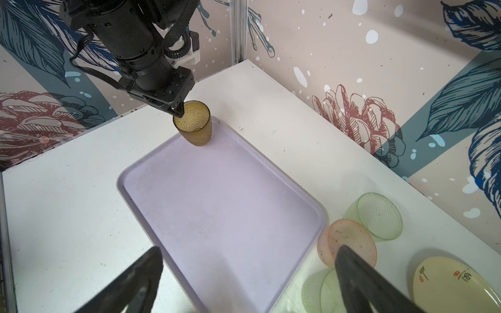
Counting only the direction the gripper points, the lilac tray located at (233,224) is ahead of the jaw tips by 19 centimeters.
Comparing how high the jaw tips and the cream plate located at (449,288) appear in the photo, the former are higher.
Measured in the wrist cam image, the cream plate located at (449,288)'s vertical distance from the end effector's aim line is 25 centimeters down.
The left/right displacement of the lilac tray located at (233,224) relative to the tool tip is 3 centimeters to the left.
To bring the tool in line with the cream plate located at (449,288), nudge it right.
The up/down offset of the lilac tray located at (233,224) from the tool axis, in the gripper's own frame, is 19 centimeters down.
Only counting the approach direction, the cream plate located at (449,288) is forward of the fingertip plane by 11 centimeters.
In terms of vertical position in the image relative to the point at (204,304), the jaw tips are further up.
